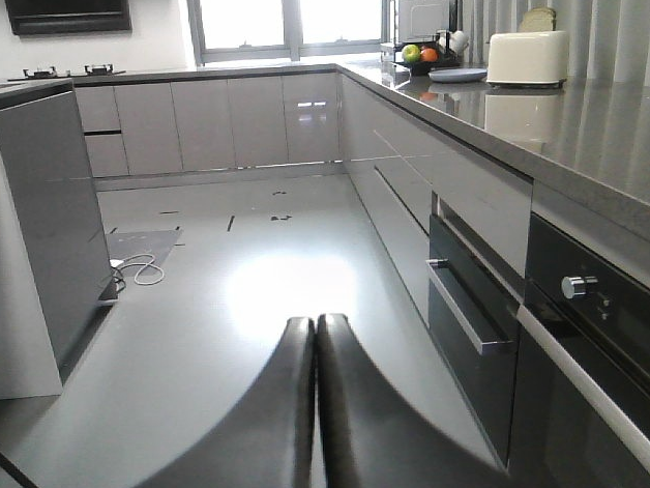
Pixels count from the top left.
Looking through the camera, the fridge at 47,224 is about 5.2 ft away.
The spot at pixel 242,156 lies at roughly 12.6 ft from the camera.
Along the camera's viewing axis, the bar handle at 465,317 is 3.9 ft out.
